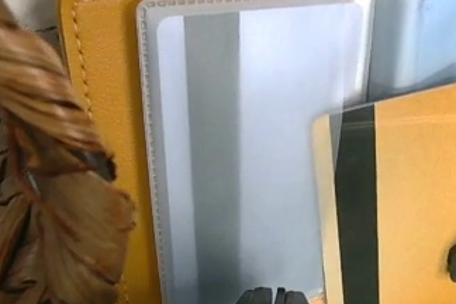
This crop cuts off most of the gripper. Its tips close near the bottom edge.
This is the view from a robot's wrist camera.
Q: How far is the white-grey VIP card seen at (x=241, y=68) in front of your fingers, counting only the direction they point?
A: Around 2.7cm forward.
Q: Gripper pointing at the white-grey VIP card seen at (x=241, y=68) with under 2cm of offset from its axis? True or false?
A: False.
